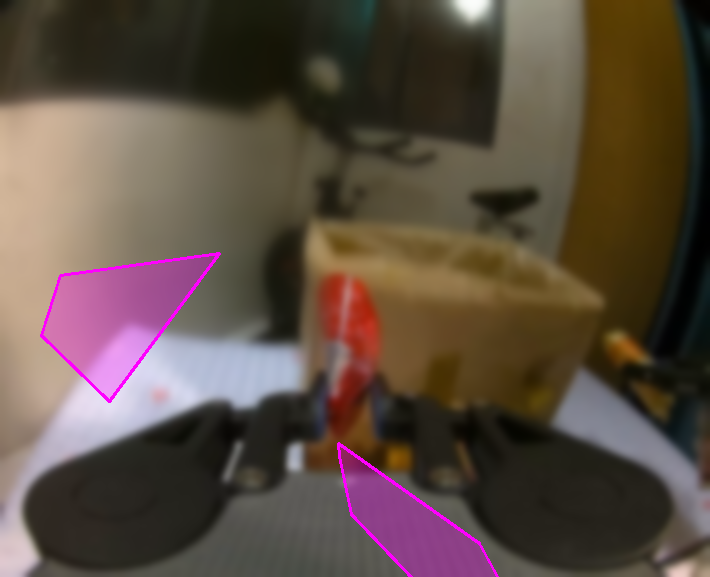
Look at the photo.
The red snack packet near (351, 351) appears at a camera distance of 13 centimetres.
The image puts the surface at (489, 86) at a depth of 110 centimetres.
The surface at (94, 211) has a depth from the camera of 73 centimetres.
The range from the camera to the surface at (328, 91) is 141 centimetres.
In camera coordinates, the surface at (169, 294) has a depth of 108 centimetres.
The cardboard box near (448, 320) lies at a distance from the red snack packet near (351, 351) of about 14 centimetres.
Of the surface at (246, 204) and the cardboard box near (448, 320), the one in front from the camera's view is the cardboard box near (448, 320).
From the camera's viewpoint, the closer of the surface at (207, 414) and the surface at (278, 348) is the surface at (207, 414).
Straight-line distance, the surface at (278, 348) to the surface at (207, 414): 46 centimetres.
